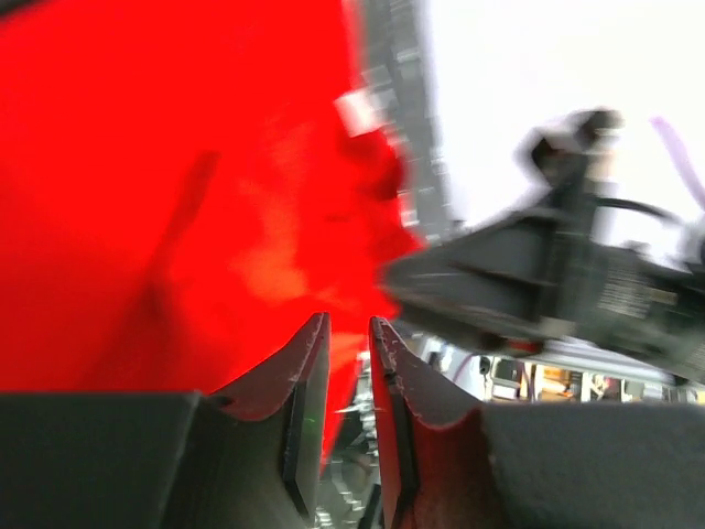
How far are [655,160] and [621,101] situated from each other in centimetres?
8.5

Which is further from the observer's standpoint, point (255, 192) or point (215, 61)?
point (255, 192)

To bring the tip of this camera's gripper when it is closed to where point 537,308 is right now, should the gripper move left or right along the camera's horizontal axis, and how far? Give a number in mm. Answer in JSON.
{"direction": "right", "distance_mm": 93}

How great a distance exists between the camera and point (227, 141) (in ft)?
0.531

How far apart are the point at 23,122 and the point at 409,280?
0.165m

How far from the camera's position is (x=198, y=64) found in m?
0.147

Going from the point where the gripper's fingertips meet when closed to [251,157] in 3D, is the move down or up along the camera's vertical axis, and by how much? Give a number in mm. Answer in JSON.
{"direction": "up", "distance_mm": 65}

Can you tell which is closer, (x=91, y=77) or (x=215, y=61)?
(x=91, y=77)

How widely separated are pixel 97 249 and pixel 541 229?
7.82 inches

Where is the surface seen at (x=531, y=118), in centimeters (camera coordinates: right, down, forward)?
(19.8, -16.8, 47.6)

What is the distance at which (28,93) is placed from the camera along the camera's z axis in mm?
102

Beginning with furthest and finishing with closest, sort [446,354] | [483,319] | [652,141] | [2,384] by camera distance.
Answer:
[446,354]
[652,141]
[483,319]
[2,384]

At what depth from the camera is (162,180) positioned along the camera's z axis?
13.6 centimetres

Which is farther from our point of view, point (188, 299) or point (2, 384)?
point (188, 299)

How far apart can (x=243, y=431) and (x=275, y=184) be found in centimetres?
16.1

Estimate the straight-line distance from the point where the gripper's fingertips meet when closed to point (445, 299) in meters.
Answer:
0.084

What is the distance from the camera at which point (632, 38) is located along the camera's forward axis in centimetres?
39.2

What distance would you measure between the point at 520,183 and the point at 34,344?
54.8cm

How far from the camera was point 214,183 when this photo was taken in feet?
0.513

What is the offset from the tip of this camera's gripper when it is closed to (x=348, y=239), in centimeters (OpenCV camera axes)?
(-0.1, -3.7, 11.2)

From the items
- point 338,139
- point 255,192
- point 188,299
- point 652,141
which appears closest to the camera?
point 188,299

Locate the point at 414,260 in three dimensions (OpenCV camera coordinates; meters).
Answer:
(0.031, -0.004, 0.222)

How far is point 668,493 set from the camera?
0.096 feet

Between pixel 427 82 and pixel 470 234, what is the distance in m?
0.262

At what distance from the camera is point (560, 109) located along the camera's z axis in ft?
1.505

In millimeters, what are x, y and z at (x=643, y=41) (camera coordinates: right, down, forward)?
(267, -209, 392)

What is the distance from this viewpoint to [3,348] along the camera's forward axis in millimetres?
104
